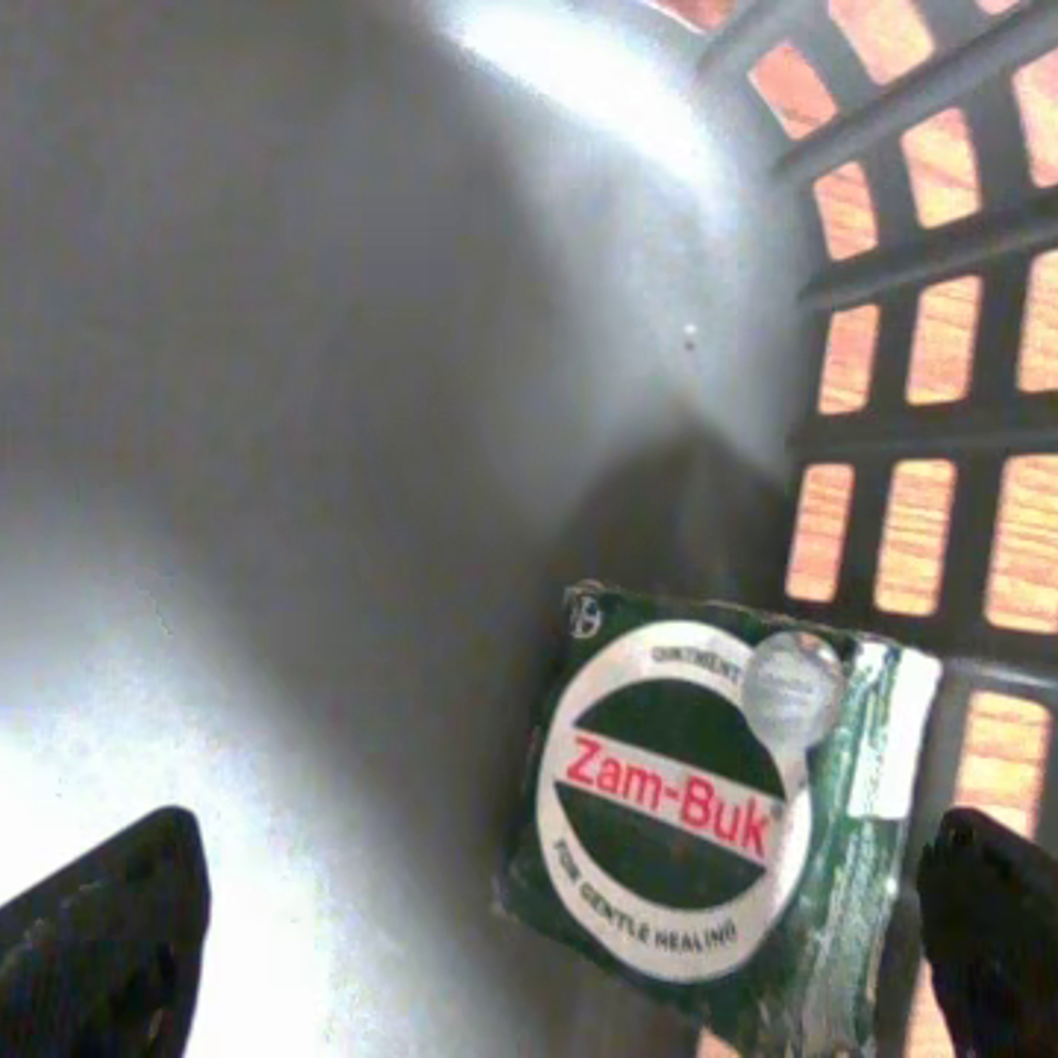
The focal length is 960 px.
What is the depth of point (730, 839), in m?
0.147
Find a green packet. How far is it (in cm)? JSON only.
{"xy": [703, 862], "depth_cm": 15.0}
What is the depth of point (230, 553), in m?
0.171
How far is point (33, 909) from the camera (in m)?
0.074
